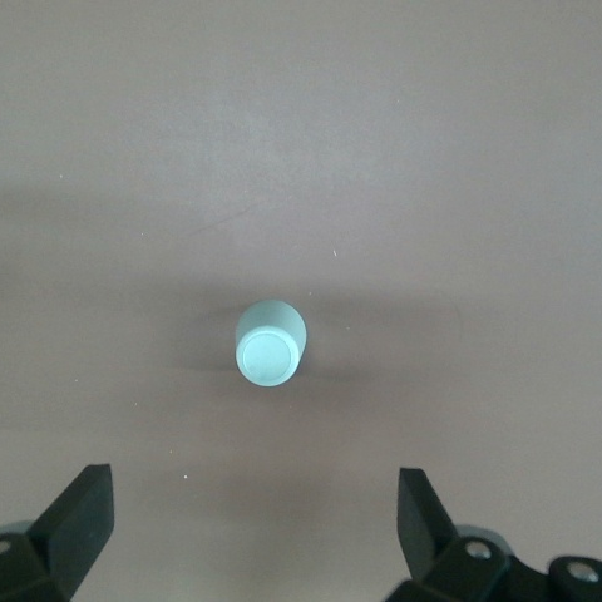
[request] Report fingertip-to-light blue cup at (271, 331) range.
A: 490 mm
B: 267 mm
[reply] B
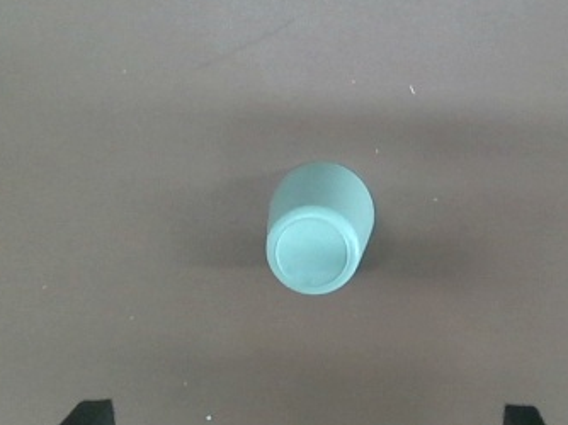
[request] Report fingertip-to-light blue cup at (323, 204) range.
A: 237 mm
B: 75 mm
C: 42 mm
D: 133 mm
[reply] A
